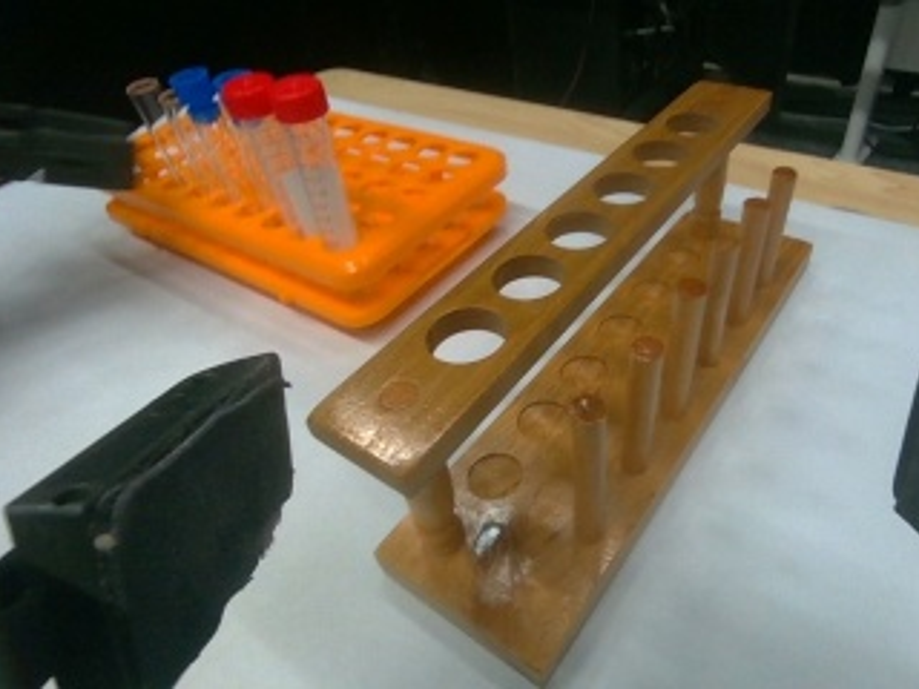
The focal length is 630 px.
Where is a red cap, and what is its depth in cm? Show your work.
Position in the image: (297, 93)
Edges: (272, 105), (323, 92)
Size in the image = √((323 − 272)² + (105 − 92)²) = 53 px
True size ≈ 1.9 cm
Depth = focal length × true size ÷ size in the image = 630 × 1.9 ÷ 53 = 22.6 cm
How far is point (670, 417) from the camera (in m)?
0.234
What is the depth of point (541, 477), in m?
0.220
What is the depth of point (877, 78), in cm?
142.8
